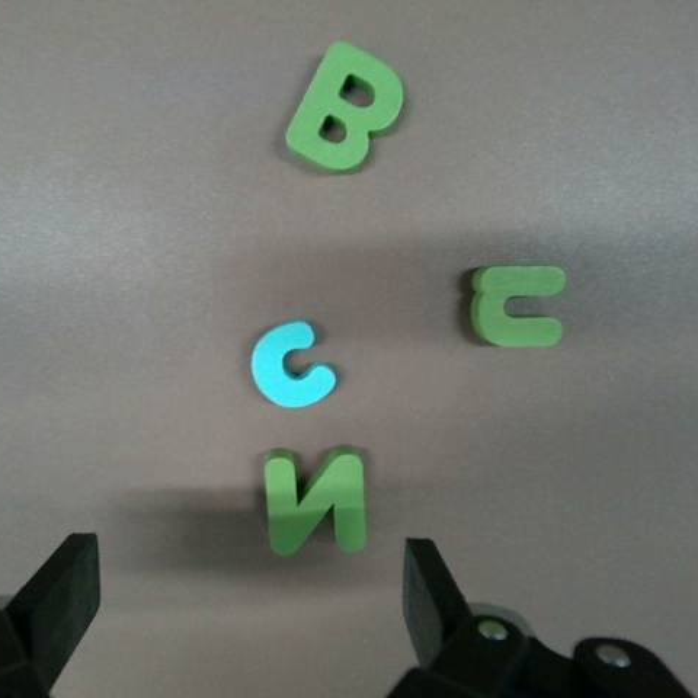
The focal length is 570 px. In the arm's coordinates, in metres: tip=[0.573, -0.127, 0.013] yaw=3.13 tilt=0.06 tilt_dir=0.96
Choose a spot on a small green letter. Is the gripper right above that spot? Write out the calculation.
Small green letter: at (345, 66)
Going straight down, the gripper lands at: (256, 541)
Error right in the picture ≈ 0.029 m
Error up in the picture ≈ 0.140 m
Picture right, in the arm's axes = (cos(yaw), sin(yaw)) = (cos(3.13), sin(3.13)) = (-1.000, 0.012)
Picture up, in the arm's axes = (-sin(yaw), cos(yaw)) = (-0.012, -1.000)
Move = error right * picture right + error up * picture up = 0.029 * (-1.000, 0.012) + 0.140 * (-0.012, -1.000) = (-0.031, -0.140) m
Target = tip + move = (0.573, -0.127) + (-0.031, -0.140) = (0.542, -0.267) m
Distance to move = sqrt((-0.031)^2 + (-0.140)^2) = 0.143 m
Lined up (within 0.02 m)? 0.143 >= 0.02, so no
